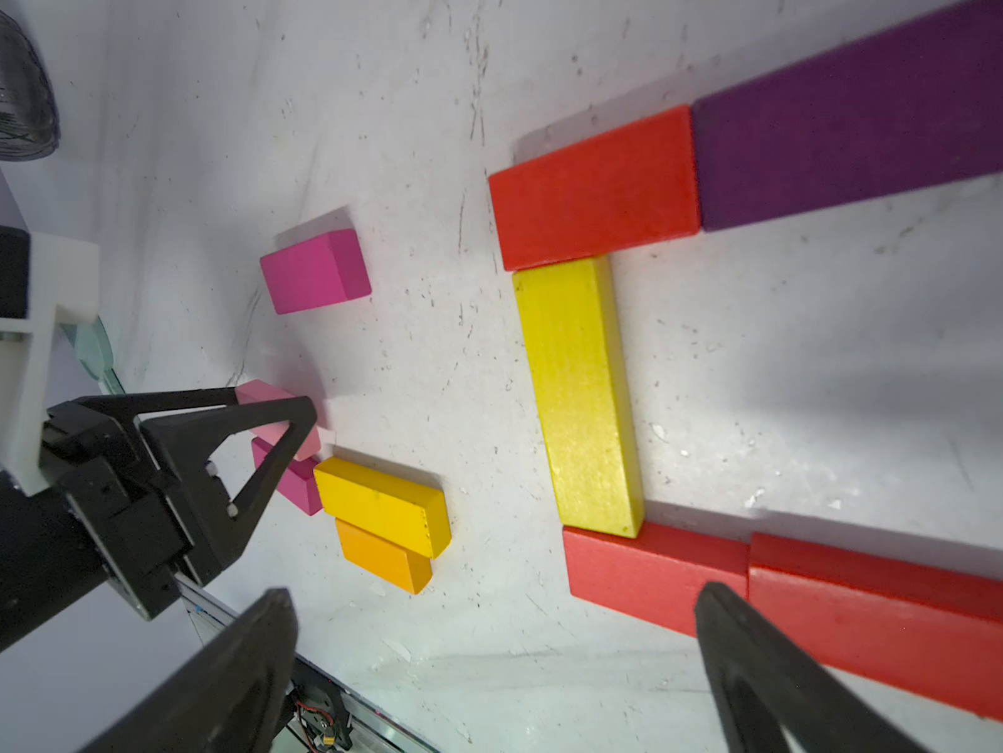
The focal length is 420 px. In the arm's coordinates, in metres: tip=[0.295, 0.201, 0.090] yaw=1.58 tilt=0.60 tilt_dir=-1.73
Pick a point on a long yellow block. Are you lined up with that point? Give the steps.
Long yellow block: at (581, 397)
Spot straight below the gripper: (598, 470)
Gap right in the picture ≈ -0.008 m
Gap up in the picture ≈ 0.023 m
Picture right, in the arm's axes = (cos(yaw), sin(yaw)) = (cos(1.58), sin(1.58)) = (-0.009, 1.000)
Picture up, in the arm's axes = (-sin(yaw), cos(yaw)) = (-1.000, -0.009)
Move = gap right * picture right + gap up * picture up = -0.008 * (-0.009, 1.000) + 0.023 * (-1.000, -0.009) = (-0.023, -0.008) m
Target = tip + move = (0.295, 0.201) + (-0.023, -0.008) = (0.272, 0.193) m
Length of the move = sqrt((-0.023)^2 + (-0.008)^2) = 0.024 m
Lined up (within 0.02 m)? 0.024 >= 0.02, so no
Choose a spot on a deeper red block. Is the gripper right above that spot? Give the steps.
Deeper red block: at (907, 626)
Spot straight below the gripper: (598, 470)
Gap right in the picture ≈ 0.083 m
Gap up in the picture ≈ -0.014 m
Picture right, in the arm's axes = (cos(yaw), sin(yaw)) = (cos(1.58), sin(1.58)) = (-0.009, 1.000)
Picture up, in the arm's axes = (-sin(yaw), cos(yaw)) = (-1.000, -0.009)
Move = gap right * picture right + gap up * picture up = 0.083 * (-0.009, 1.000) + (-0.014) * (-1.000, -0.009) = (0.013, 0.083) m
Target = tip + move = (0.295, 0.201) + (0.013, 0.083) = (0.308, 0.284) m
Length of the move = sqrt(0.013^2 + 0.083^2) = 0.084 m
Lined up (within 0.02 m)? 0.084 >= 0.02, so no
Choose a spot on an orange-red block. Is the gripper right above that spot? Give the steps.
Orange-red block: at (597, 189)
Spot straight below the gripper: (598, 470)
Gap right in the picture ≈ -0.008 m
Gap up in the picture ≈ 0.082 m
Picture right, in the arm's axes = (cos(yaw), sin(yaw)) = (cos(1.58), sin(1.58)) = (-0.009, 1.000)
Picture up, in the arm's axes = (-sin(yaw), cos(yaw)) = (-1.000, -0.009)
Move = gap right * picture right + gap up * picture up = -0.008 * (-0.009, 1.000) + 0.082 * (-1.000, -0.009) = (-0.082, -0.009) m
Target = tip + move = (0.295, 0.201) + (-0.082, -0.009) = (0.213, 0.192) m
Length of the move = sqrt((-0.082)^2 + (-0.009)^2) = 0.082 m
Lined up (within 0.02 m)? 0.082 >= 0.02, so no
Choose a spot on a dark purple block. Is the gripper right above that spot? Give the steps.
Dark purple block: at (886, 110)
Spot straight below the gripper: (598, 470)
Gap right in the picture ≈ 0.050 m
Gap up in the picture ≈ 0.097 m
Picture right, in the arm's axes = (cos(yaw), sin(yaw)) = (cos(1.58), sin(1.58)) = (-0.009, 1.000)
Picture up, in the arm's axes = (-sin(yaw), cos(yaw)) = (-1.000, -0.009)
Move = gap right * picture right + gap up * picture up = 0.050 * (-0.009, 1.000) + 0.097 * (-1.000, -0.009) = (-0.097, 0.049) m
Target = tip + move = (0.295, 0.201) + (-0.097, 0.049) = (0.198, 0.250) m
Length of the move = sqrt((-0.097)^2 + 0.049^2) = 0.109 m
Lined up (within 0.02 m)? 0.109 >= 0.02, so no
